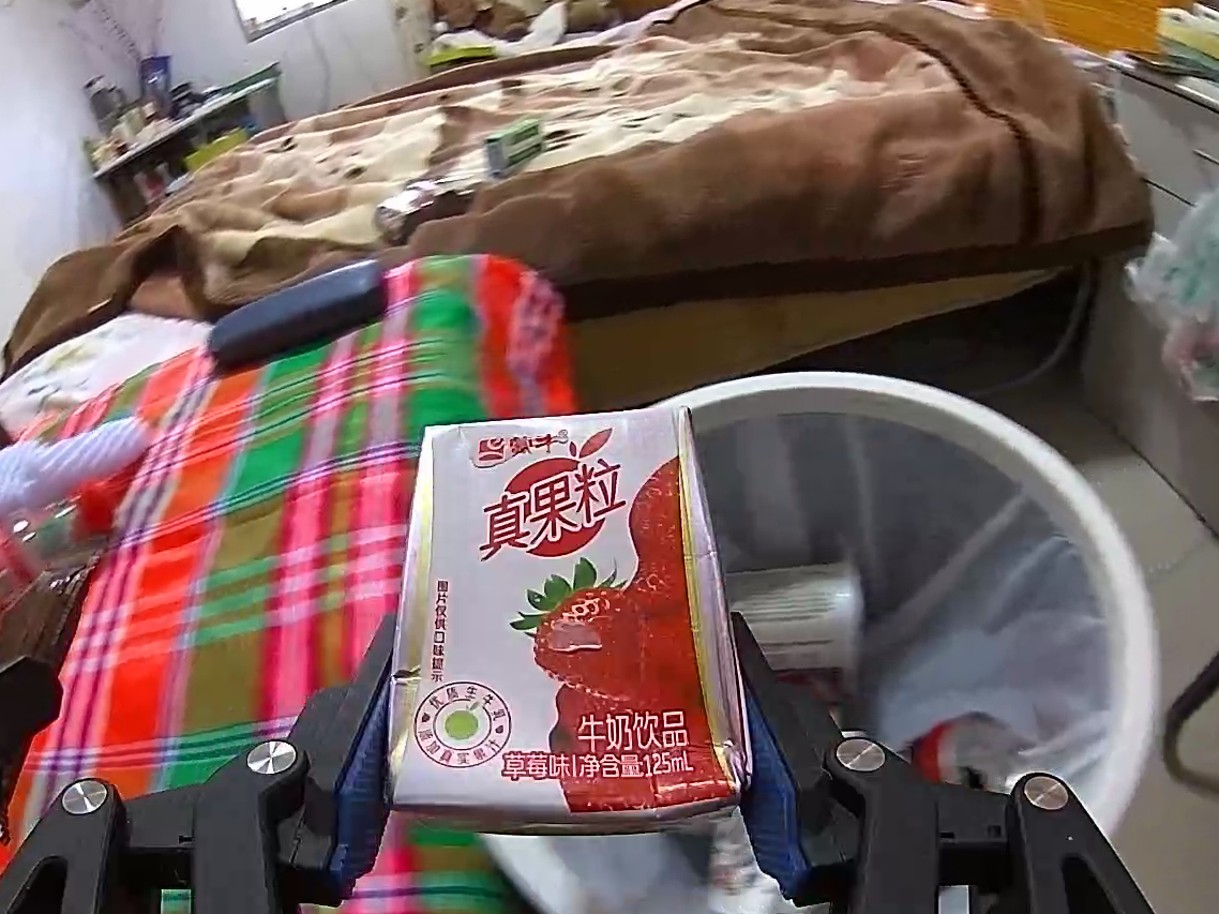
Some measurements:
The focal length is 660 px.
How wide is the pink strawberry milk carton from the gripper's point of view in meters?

0.050 metres or so.

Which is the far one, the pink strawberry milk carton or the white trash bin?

Looks like the white trash bin.

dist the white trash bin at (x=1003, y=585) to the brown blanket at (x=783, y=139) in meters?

Roughly 0.569 metres.

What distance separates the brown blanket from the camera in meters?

The camera is 0.621 metres from the brown blanket.

